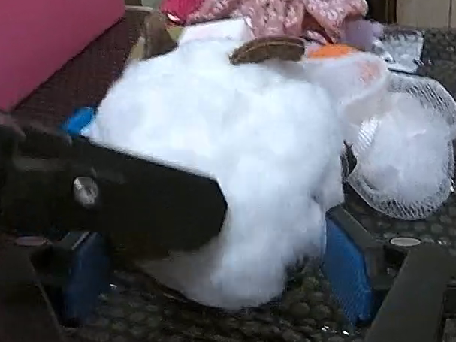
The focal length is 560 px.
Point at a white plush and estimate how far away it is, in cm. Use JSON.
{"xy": [258, 128], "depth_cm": 13.1}
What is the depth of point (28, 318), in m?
0.07
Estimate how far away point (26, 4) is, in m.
0.36
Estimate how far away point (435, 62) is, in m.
0.36
